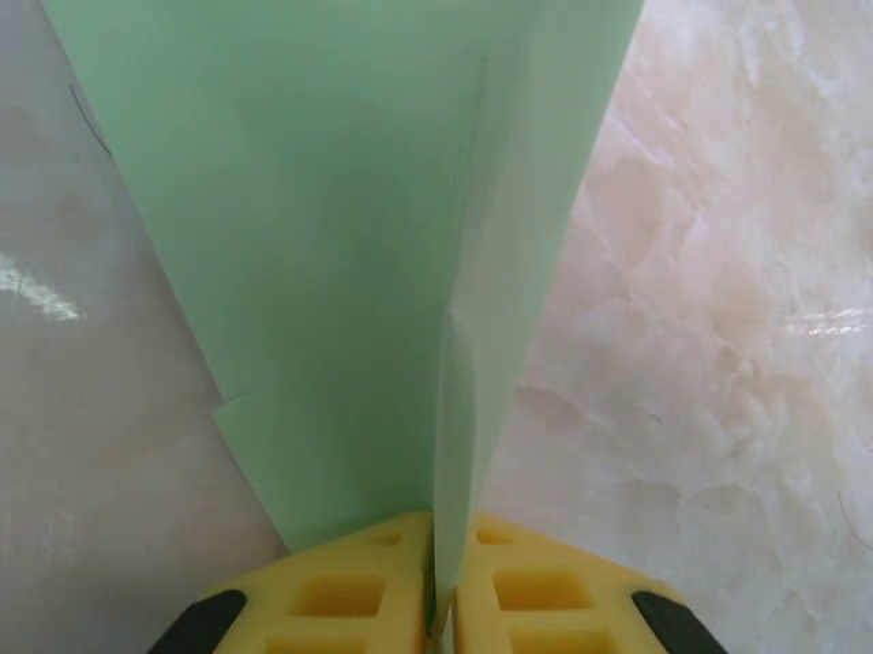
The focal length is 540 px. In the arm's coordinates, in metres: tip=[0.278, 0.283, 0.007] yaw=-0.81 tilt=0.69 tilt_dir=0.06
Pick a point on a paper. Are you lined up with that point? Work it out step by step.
Paper: pixel (349, 170)
Where the gripper would land if lowered vertically: (439, 534)
Error right in the picture ≈ -0.018 m
Error up in the picture ≈ 0.061 m
Picture right, in the arm's axes = (cos(yaw), sin(yaw)) = (cos(-0.81), sin(-0.81)) = (0.689, -0.724)
Picture up, in the arm's axes = (-sin(yaw), cos(yaw)) = (0.724, 0.689)
Move = error right · picture right + error up · picture up = -0.018 · (0.689, -0.724) + 0.061 · (0.724, 0.689) = (0.032, 0.055) m
New position = tip + move = (0.278, 0.283) + (0.032, 0.055) = (0.310, 0.338) m
Length of the move = √(0.032² + 0.055²) = 0.064 m
Lined up (within 0.02 m)? 0.064 ≥ 0.02, so no
